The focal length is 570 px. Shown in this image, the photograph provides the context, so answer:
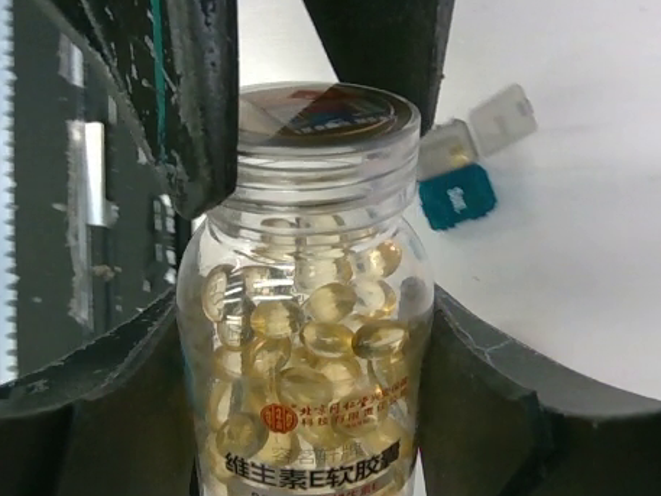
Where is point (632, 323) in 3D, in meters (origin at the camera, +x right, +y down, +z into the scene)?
(0.169, 0.042, 0.320)

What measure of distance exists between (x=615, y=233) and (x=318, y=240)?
11.14 inches

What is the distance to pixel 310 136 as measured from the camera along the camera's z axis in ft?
0.284

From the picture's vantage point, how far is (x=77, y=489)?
6.4 cm

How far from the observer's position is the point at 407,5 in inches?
3.56

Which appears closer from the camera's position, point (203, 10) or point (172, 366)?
point (203, 10)

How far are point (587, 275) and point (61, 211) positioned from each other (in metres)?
0.328

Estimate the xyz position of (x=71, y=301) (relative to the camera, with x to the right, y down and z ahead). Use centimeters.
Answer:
(-16.7, 3.4, 36.1)

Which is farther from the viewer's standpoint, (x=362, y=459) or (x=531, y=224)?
(x=531, y=224)

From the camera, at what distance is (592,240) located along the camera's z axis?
325 mm

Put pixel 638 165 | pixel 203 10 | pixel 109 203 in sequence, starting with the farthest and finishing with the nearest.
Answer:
pixel 109 203 > pixel 638 165 > pixel 203 10

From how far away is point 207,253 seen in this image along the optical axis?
0.101m

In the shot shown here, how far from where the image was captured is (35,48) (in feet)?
1.225

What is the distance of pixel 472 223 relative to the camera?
33.4cm

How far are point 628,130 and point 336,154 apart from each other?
0.300 m

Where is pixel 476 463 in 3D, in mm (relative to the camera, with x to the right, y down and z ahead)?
(22, 32, 86)

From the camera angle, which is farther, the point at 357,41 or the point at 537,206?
the point at 537,206

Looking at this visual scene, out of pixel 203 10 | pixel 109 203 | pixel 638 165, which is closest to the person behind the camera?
pixel 203 10

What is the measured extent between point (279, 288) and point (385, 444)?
0.035m

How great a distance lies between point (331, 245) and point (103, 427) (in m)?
0.043

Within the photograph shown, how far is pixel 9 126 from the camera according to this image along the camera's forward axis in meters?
0.374

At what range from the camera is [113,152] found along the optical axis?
1.198 feet

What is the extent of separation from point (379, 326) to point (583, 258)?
0.869 ft
